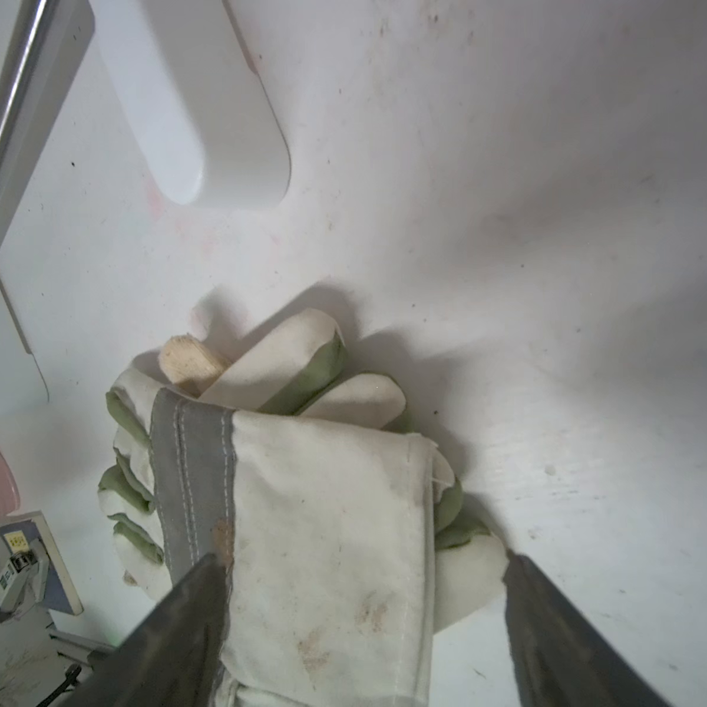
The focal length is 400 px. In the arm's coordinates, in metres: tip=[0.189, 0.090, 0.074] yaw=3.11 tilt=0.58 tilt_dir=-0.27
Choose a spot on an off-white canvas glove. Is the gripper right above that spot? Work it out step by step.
Off-white canvas glove: at (328, 521)
Spot straight below the gripper: (432, 477)
Gap right in the picture ≈ -0.036 m
Gap up in the picture ≈ -0.026 m
Picture right, in the arm's axes = (cos(yaw), sin(yaw)) = (cos(3.11), sin(3.11)) = (-1.000, 0.032)
Picture up, in the arm's axes = (-sin(yaw), cos(yaw)) = (-0.032, -1.000)
Move = gap right × picture right + gap up × picture up = -0.036 × (-1.000, 0.032) + (-0.026) × (-0.032, -1.000) = (0.037, 0.025) m
Target = tip + move = (0.189, 0.090) + (0.037, 0.025) = (0.226, 0.115) m
Distance to move = √(0.037² + 0.025²) = 0.045 m
Lined up (within 0.02 m)? 0.045 ≥ 0.02, so no
